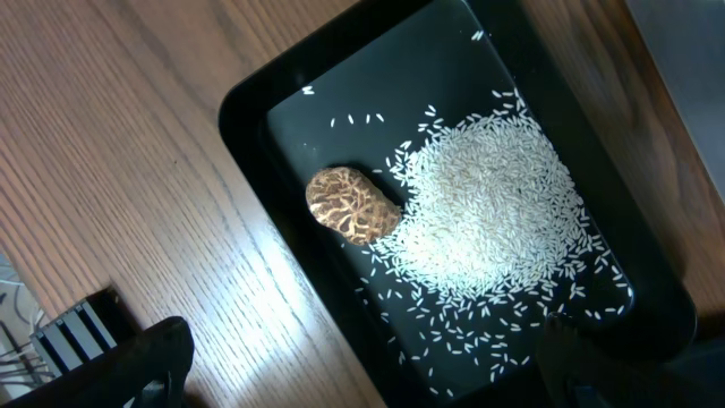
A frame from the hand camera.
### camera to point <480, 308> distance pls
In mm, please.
Roughly 258 millimeters from the viewpoint.

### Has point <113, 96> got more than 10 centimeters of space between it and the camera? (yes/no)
Yes.

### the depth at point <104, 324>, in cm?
Close to 27.5 centimeters.

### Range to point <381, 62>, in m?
Somewhere near 0.248 meters.

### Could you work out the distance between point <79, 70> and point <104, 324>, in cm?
I'd say 19.2 centimeters.

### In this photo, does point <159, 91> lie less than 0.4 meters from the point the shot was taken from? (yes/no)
Yes.

